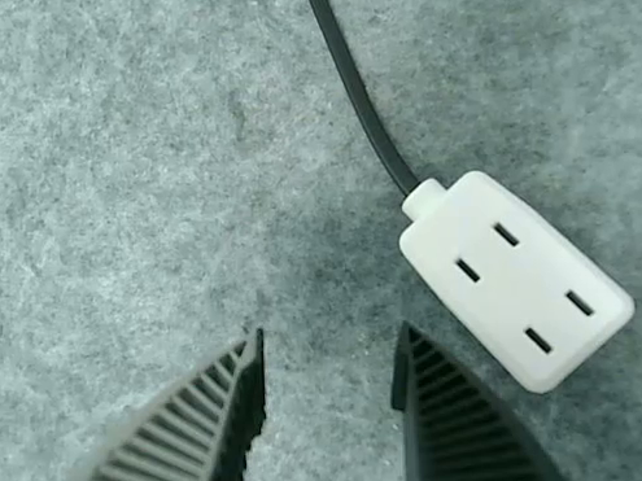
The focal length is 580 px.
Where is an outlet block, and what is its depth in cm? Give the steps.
Position in the image: (518, 281)
Endpoints: (423, 181), (589, 355)
Size in pixels = sqrt((589 - 423)^2 + (355 - 181)^2) = 240 px
Physical size: about 5.5 cm
Distance = focal length * physical size / size in pixels = 580 * 5.5 / 240 = 13.3 cm
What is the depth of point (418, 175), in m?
0.160
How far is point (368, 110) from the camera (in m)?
0.163
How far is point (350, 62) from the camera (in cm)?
16.6
